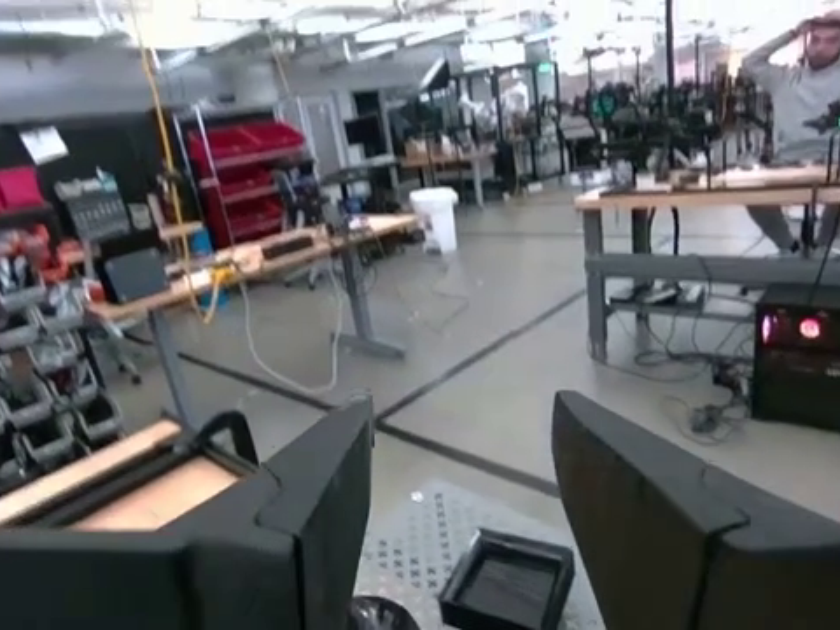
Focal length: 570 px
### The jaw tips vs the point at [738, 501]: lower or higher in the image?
higher

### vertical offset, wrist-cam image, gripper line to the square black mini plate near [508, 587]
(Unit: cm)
20.3 down

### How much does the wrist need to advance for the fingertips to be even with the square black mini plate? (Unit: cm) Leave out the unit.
15.3

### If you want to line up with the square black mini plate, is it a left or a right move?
right

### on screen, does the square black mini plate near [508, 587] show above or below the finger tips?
below

